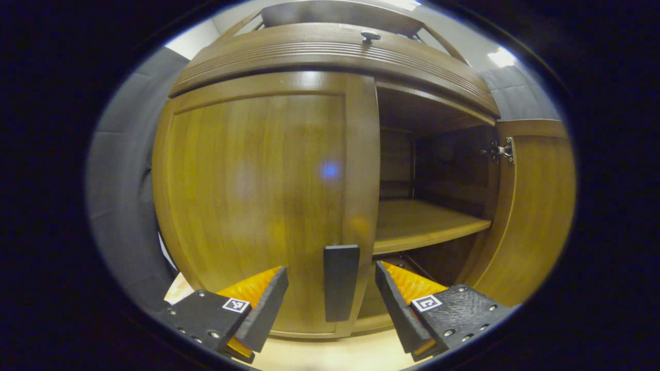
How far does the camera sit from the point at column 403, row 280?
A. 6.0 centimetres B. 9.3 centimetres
B.
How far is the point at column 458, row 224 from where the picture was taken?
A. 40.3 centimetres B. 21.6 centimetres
B.
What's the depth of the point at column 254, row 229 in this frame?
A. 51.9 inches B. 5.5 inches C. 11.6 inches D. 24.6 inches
B.
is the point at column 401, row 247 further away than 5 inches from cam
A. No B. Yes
B.
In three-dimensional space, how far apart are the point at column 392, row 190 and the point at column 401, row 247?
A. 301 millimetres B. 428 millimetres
B.
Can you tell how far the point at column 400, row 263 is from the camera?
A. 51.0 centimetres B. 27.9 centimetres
A.
